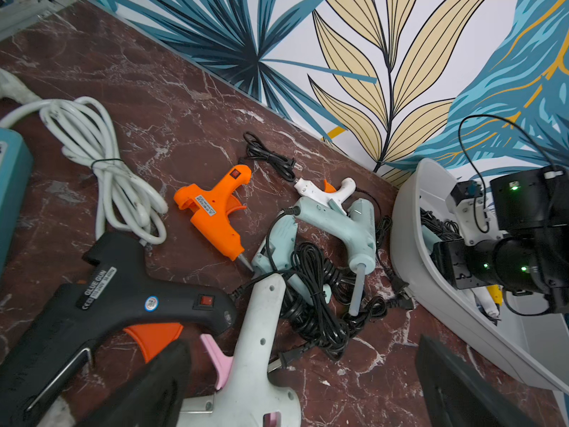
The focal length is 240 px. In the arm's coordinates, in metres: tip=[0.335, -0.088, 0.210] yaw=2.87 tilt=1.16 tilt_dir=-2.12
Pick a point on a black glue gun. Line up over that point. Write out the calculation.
Black glue gun: pixel (117, 295)
Going straight down, the gripper lands at: (193, 373)
Offset right in the picture ≈ -0.080 m
Offset up in the picture ≈ 0.047 m
Picture right, in the arm's axes = (cos(yaw), sin(yaw)) = (cos(2.87), sin(2.87)) = (-0.963, 0.268)
Picture up, in the arm's axes = (-sin(yaw), cos(yaw)) = (-0.268, -0.963)
Move = offset right * picture right + offset up * picture up = -0.080 * (-0.963, 0.268) + 0.047 * (-0.268, -0.963) = (0.064, -0.067) m
Goal = tip + move = (0.335, -0.088) + (0.064, -0.067) = (0.399, -0.155) m
Distance to move = sqrt(0.064^2 + (-0.067)^2) = 0.093 m
Lined up before the move (within 0.02 m)? 0.093 >= 0.02, so no
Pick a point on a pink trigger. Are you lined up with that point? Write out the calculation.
Pink trigger: pixel (222, 364)
Going straight down, the gripper lands at: (193, 373)
Offset right in the picture ≈ 0.018 m
Offset up in the picture ≈ 0.006 m
Picture right, in the arm's axes = (cos(yaw), sin(yaw)) = (cos(2.87), sin(2.87)) = (-0.963, 0.268)
Picture up, in the arm's axes = (-sin(yaw), cos(yaw)) = (-0.268, -0.963)
Move = offset right * picture right + offset up * picture up = 0.018 * (-0.963, 0.268) + 0.006 * (-0.268, -0.963) = (-0.019, -0.001) m
Goal = tip + move = (0.335, -0.088) + (-0.019, -0.001) = (0.316, -0.089) m
Distance to move = sqrt((-0.019)^2 + (-0.001)^2) = 0.019 m
Lined up (within 0.02 m)? 0.019 < 0.02, so yes
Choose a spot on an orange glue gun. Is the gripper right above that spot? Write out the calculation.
Orange glue gun: pixel (213, 214)
Going straight down, the gripper lands at: (193, 373)
Offset right in the picture ≈ -0.020 m (measured in the arm's xy plane; from this camera angle, the point appears right of the landing spot)
Offset up in the picture ≈ 0.151 m
Picture right, in the arm's axes = (cos(yaw), sin(yaw)) = (cos(2.87), sin(2.87)) = (-0.963, 0.268)
Picture up, in the arm's axes = (-sin(yaw), cos(yaw)) = (-0.268, -0.963)
Move = offset right * picture right + offset up * picture up = -0.020 * (-0.963, 0.268) + 0.151 * (-0.268, -0.963) = (-0.021, -0.151) m
Goal = tip + move = (0.335, -0.088) + (-0.021, -0.151) = (0.314, -0.239) m
Distance to move = sqrt((-0.021)^2 + (-0.151)^2) = 0.152 m
Lined up (within 0.02 m)? 0.152 >= 0.02, so no
